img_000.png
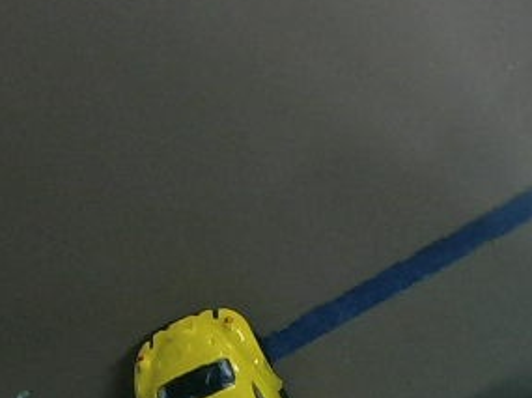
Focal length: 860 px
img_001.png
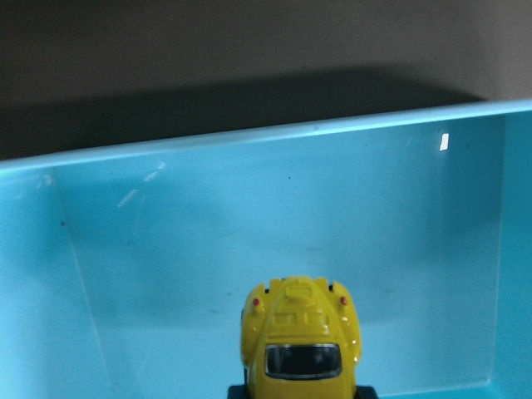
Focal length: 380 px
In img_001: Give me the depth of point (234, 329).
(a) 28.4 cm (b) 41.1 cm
a

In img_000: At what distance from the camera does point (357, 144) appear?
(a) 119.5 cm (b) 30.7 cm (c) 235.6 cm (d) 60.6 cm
b

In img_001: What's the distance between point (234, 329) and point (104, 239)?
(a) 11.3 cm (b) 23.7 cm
a

